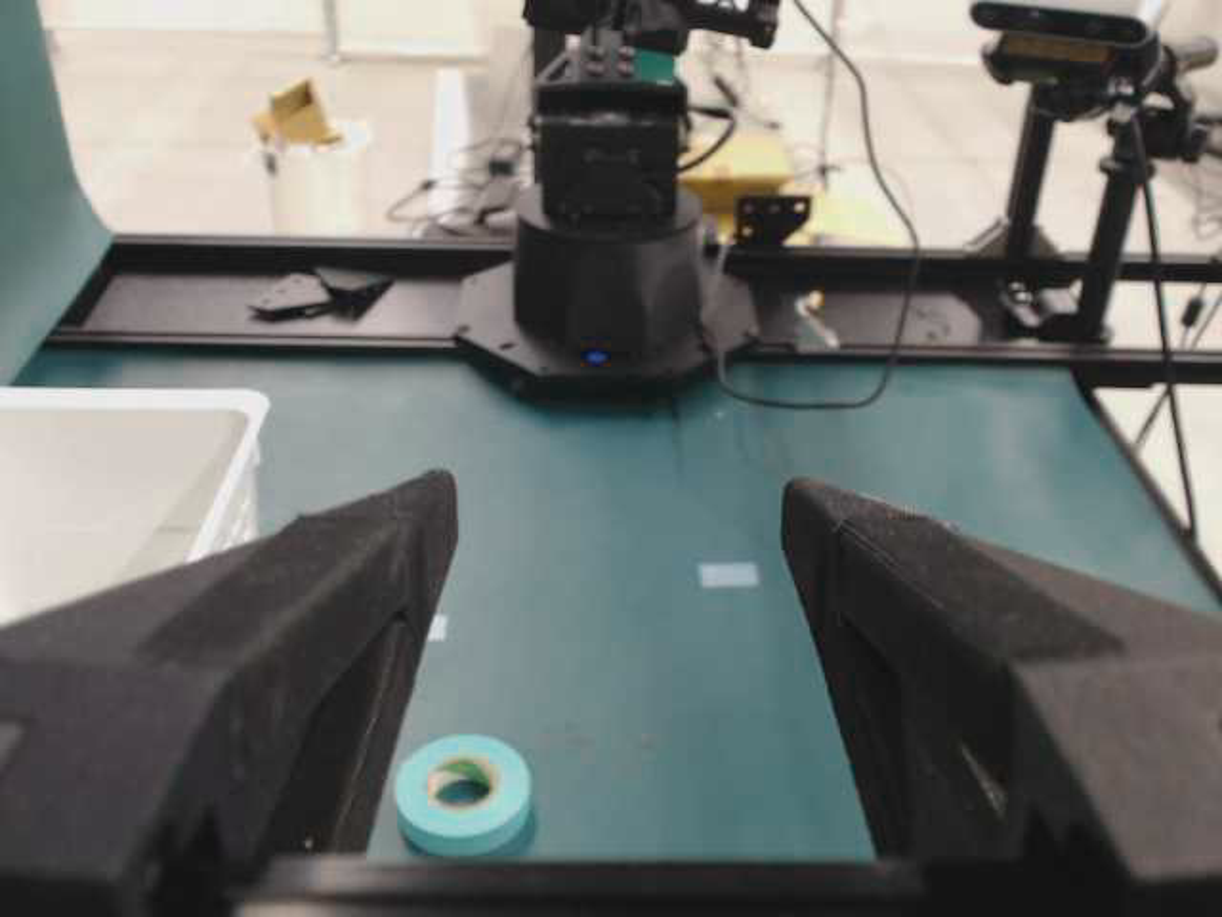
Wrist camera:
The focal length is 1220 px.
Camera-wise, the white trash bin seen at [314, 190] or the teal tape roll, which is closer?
teal tape roll
